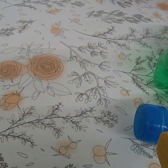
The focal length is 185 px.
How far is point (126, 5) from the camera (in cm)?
31.7
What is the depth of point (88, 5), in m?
0.302
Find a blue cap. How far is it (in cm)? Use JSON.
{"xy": [151, 123], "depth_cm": 13.7}
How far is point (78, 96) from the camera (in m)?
0.188
